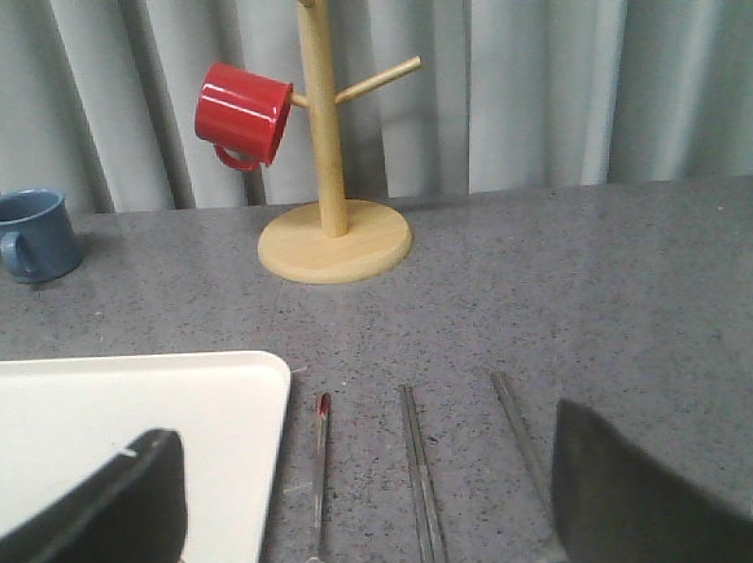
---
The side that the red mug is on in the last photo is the left.
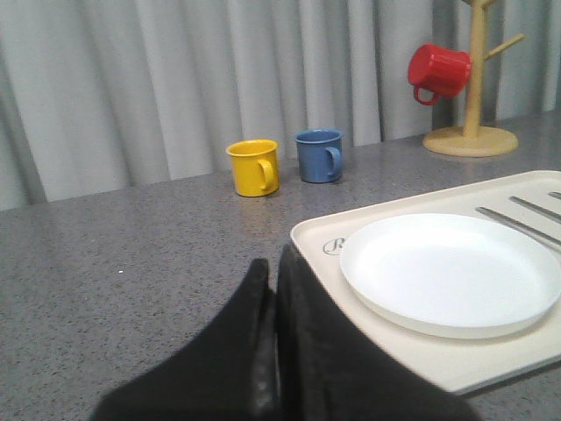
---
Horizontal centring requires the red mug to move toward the left.
